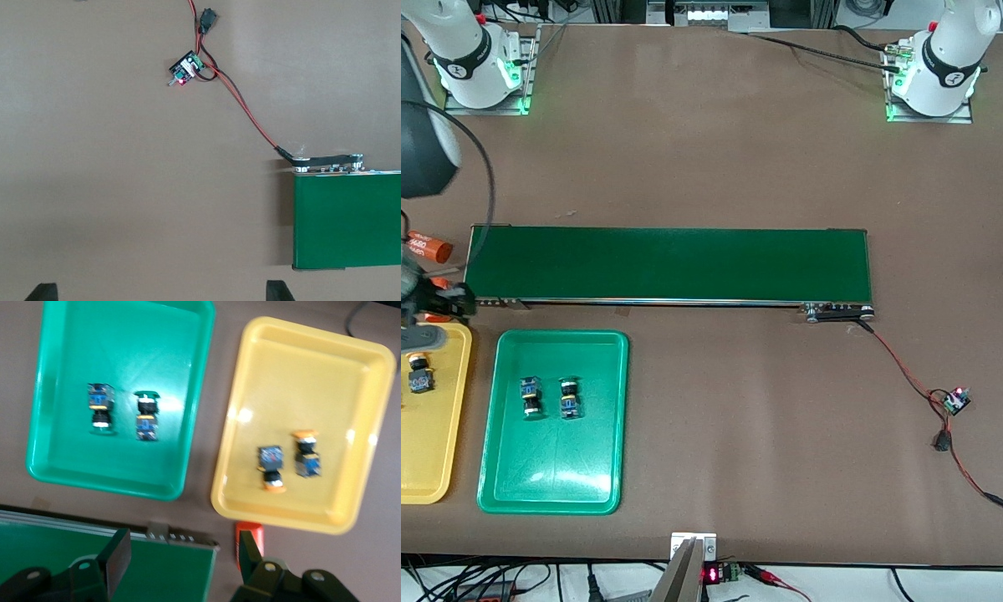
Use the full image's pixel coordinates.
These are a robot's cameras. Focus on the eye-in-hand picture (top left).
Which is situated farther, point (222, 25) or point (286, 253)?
point (286, 253)

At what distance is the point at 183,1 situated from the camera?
0.577m

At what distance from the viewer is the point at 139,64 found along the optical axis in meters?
0.583

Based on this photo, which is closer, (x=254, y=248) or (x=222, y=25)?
(x=222, y=25)

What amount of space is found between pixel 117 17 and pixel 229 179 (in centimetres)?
32.7

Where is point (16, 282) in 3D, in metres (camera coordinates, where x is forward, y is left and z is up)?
(0.606, 0.329, -0.235)

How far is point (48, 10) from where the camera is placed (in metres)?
0.566

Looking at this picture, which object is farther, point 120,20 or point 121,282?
point 121,282

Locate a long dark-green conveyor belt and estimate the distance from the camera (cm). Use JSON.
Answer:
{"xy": [384, 217], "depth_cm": 55.7}

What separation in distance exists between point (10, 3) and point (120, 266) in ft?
1.568

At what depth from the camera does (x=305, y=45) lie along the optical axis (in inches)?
23.40

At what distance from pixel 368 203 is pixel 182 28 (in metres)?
0.407

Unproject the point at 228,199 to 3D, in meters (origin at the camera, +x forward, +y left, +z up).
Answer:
(0.614, -0.048, -0.085)

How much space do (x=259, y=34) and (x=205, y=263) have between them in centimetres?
40.4

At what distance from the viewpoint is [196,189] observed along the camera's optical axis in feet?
1.998

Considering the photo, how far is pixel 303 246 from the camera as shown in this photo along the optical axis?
21.95 inches

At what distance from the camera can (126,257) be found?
0.613m

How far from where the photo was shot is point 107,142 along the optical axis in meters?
0.593
